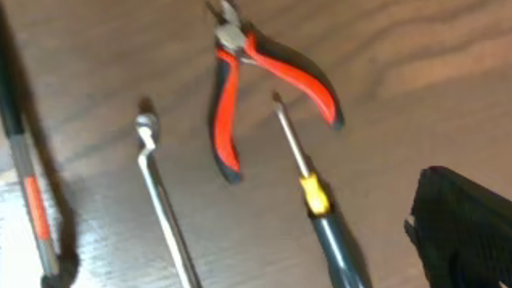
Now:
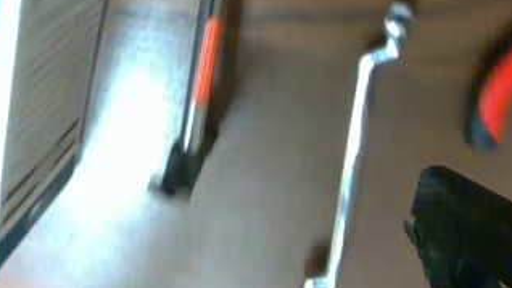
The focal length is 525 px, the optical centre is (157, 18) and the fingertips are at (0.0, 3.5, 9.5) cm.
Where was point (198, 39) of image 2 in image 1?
[26, 195]
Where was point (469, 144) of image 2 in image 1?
[229, 182]
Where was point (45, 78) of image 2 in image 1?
out of view
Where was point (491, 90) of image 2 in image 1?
[220, 142]
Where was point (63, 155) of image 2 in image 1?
out of view
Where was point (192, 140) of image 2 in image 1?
[51, 269]
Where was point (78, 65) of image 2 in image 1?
out of view
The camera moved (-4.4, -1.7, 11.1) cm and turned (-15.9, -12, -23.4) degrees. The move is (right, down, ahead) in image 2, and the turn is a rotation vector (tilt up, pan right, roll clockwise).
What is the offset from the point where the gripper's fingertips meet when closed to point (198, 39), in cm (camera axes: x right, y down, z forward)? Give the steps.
Same point in image 1: (26, 195)
Lens distortion: small
Without the rotation = (26, 195) rotated by (15.9, 12, 23.4) degrees = (113, 4)
Shift in x = 113 - 198 = -85 px
Pixels from centre = 113 - 157 = -44 px
Depth = (focal length * move right - pixels from centre * move ahead) / shift = (525 * (-4.4) - (-44) * 11.1) / (-85) = (-2310 - (-488.4)) / (-85) = -1821.6 / (-85) = 21.4 cm
Right of the camera = (x - centre x) * depth / focal length = (198 - 157) * 21.4 / 525 = 1.7 cm
Down from the camera = (y - centre y) * depth / focal length = (39 - 18) * 21.4 / 525 = 0.9 cm
Offset = (right, down, depth) - fingertips = (1.7, 0.9, 21.4) - (0.0, 3.5, 9.5) = (1.7, -2.6, 11.9) cm
If I closed now, would that point be between the fingertips? no
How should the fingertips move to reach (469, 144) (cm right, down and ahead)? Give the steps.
Same point in image 1: (229, 182)
Lens distortion: small
Without the rotation = (229, 182) rotated by (15.9, 12, 23.4) degrees = (294, 75)
Shift in x = 294 - 469 = -175 px
Pixels from centre = 294 - 157 = 137 px
Depth = (focal length * move right - pixels from centre * move ahead) / shift = (525 * (-4.4) - 137 * 11.1) / (-175) = (-2310 - 1520.7) / (-175) = -3830.7 / (-175) = 21.9 cm
Right of the camera: about 13.2 cm
Down from the camera: about 5.3 cm
Offset = (right, down, depth) - fingertips = (13.2, 5.3, 21.9) - (0.0, 3.5, 9.5) = (13.2, 1.8, 12.4) cm
If I closed now, would that point be between the fingertips? no
